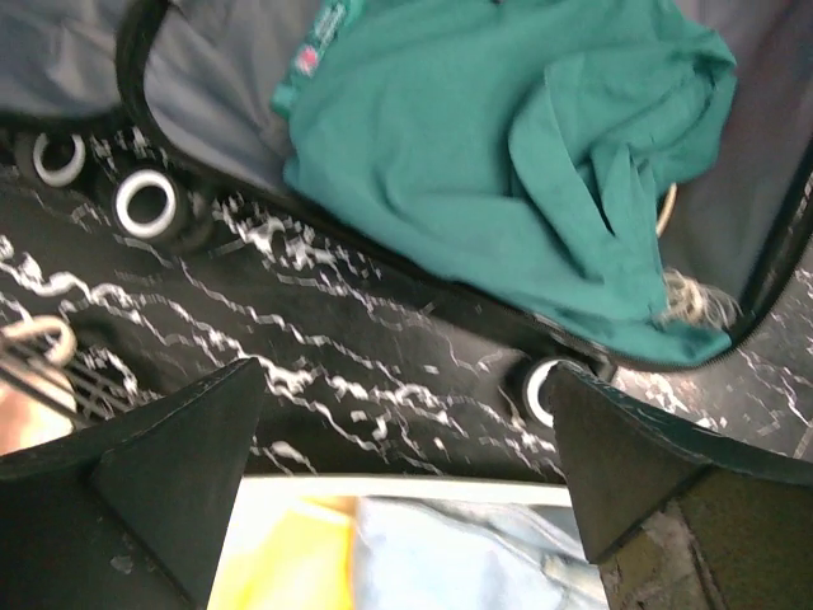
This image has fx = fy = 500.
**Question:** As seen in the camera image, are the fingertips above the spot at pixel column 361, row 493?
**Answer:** Yes.

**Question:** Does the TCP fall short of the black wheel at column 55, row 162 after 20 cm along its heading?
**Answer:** yes

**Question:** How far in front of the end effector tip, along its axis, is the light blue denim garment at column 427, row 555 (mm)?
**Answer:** Approximately 5 mm.

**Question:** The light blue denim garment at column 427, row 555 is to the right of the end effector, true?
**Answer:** yes

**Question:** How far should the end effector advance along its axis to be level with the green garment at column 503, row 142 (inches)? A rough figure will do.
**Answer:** About 7 in.

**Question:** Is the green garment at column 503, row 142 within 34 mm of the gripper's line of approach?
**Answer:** no

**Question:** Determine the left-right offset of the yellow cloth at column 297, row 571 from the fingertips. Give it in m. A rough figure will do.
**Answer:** For the yellow cloth at column 297, row 571: 0.08 m left.

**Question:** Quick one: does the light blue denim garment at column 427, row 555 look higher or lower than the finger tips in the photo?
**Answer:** In the photo, the light blue denim garment at column 427, row 555 appears lower than the finger tips.

